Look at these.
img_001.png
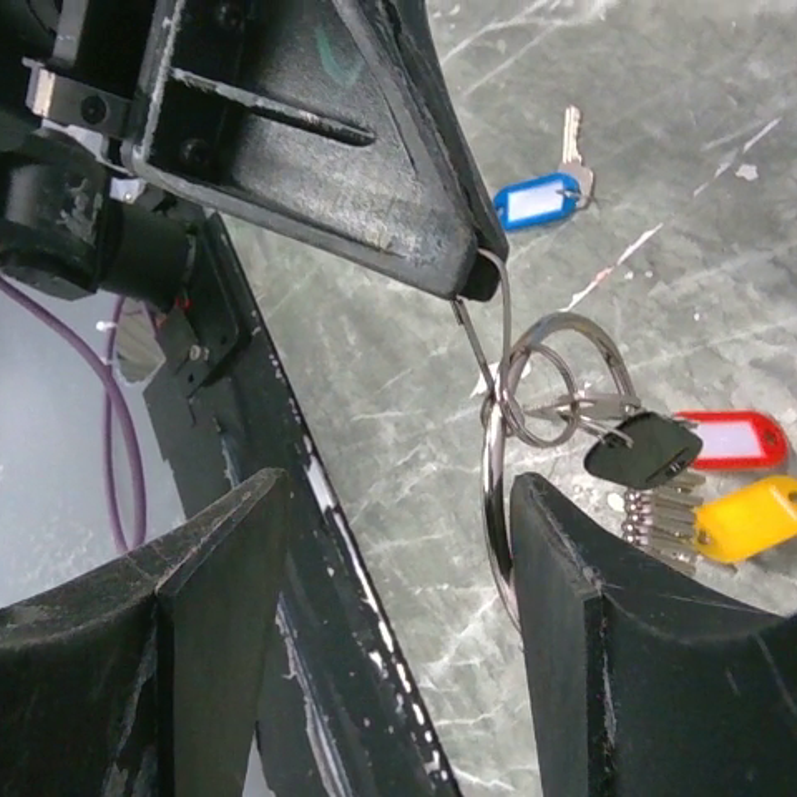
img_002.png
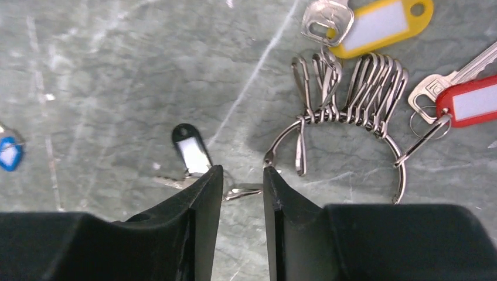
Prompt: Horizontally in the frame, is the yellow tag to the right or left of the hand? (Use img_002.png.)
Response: right

